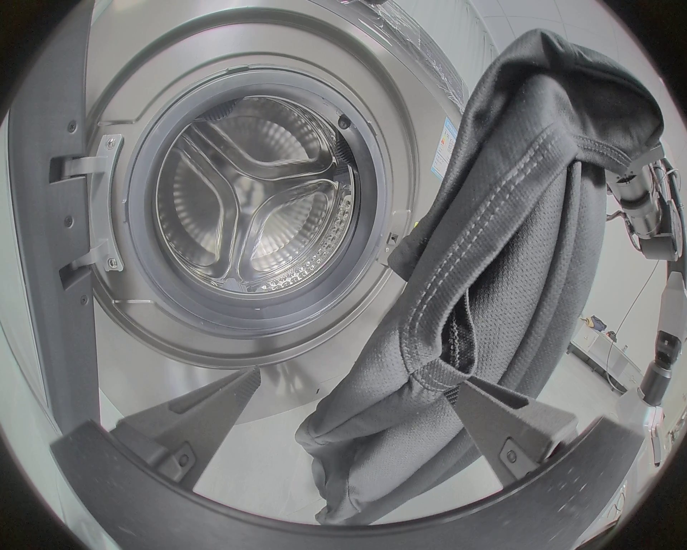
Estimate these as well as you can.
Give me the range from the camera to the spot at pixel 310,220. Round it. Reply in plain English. The spot at pixel 310,220 has a depth from the camera of 20 inches.
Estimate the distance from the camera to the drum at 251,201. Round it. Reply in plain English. The drum at 251,201 lies at roughly 16 inches from the camera.
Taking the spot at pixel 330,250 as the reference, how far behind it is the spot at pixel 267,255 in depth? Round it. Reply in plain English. The difference in camera distance, the spot at pixel 267,255 minus the spot at pixel 330,250, is 5 inches.
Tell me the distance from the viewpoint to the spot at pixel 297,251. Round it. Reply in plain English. The depth at the spot at pixel 297,251 is 18 inches.
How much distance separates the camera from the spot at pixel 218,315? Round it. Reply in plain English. The depth at the spot at pixel 218,315 is 8 inches.
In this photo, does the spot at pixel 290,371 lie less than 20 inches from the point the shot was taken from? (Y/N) Y.
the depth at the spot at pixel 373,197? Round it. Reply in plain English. The spot at pixel 373,197 has a depth from the camera of 10 inches.
